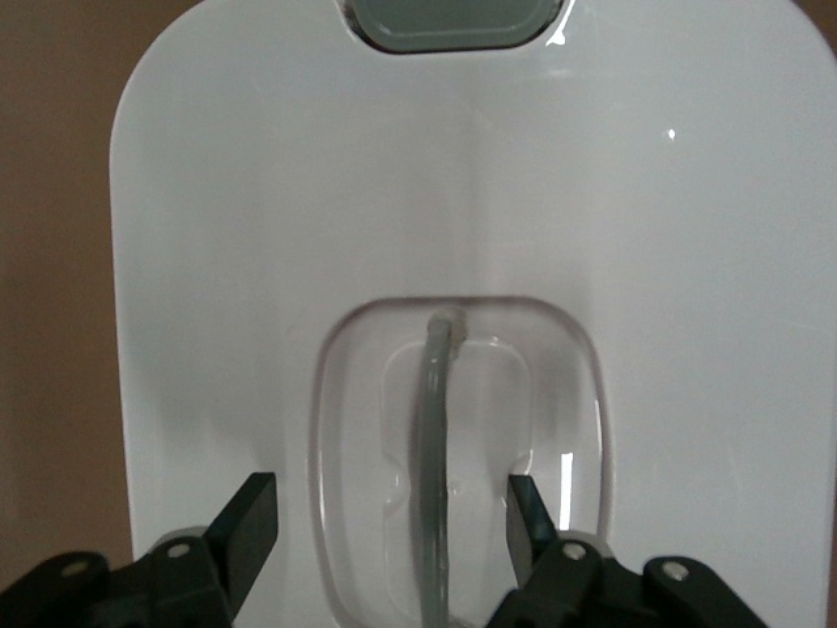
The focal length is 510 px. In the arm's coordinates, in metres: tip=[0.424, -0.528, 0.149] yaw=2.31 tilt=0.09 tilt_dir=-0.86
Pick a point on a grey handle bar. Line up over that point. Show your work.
Grey handle bar: pixel (436, 446)
Spot straight below the gripper: (393, 504)
Offset right in the picture ≈ 0.015 m
Offset up in the picture ≈ 0.020 m
Picture right, in the arm's axes = (cos(yaw), sin(yaw)) = (cos(2.31), sin(2.31)) = (-0.674, 0.739)
Picture up, in the arm's axes = (-sin(yaw), cos(yaw)) = (-0.739, -0.674)
Move = offset right × picture right + offset up × picture up = 0.015 × (-0.674, 0.739) + 0.020 × (-0.739, -0.674) = (-0.025, -0.002) m
Target = tip + move = (0.424, -0.528) + (-0.025, -0.002) = (0.399, -0.530) m
Distance to move = √((-0.025)² + (-0.002)²) = 0.025 m
Already lined up (within 0.02 m)? 0.025 ≥ 0.02, so no
